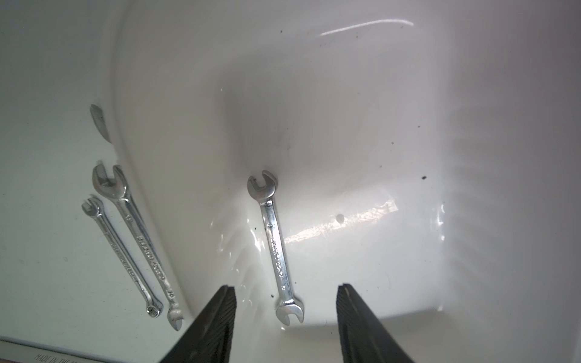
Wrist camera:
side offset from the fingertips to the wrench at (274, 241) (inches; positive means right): -0.4
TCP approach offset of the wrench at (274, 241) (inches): 2.1
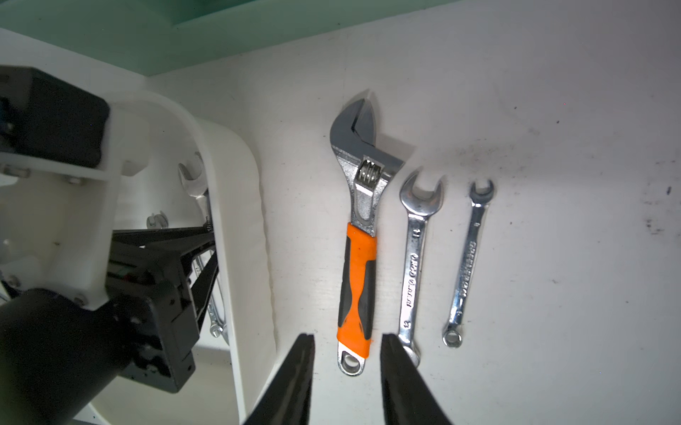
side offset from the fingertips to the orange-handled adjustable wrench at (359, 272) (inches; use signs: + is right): 0.5
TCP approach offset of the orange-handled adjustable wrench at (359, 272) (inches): 3.1
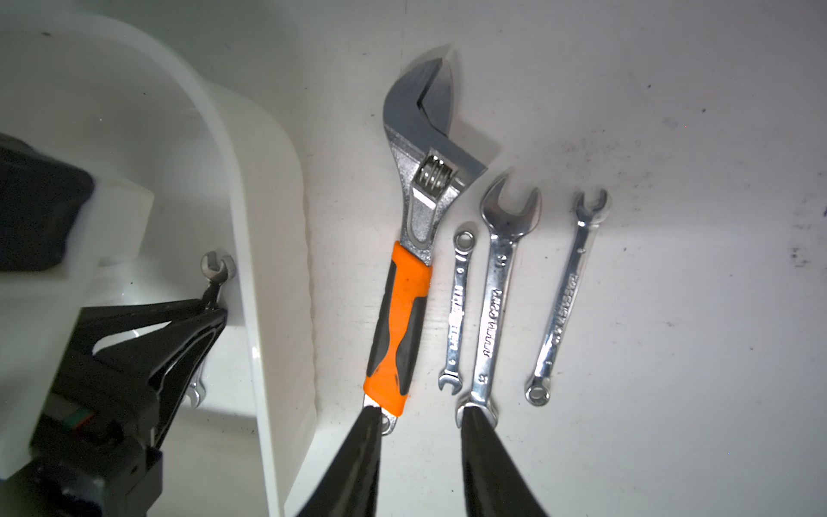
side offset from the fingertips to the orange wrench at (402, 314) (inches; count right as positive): -0.3
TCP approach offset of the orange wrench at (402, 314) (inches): 2.5
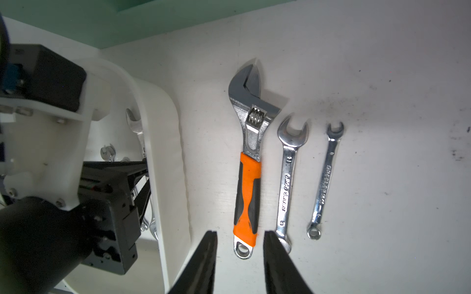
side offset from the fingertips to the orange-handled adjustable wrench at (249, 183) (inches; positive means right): 0.5
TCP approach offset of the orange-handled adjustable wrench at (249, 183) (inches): 3.0
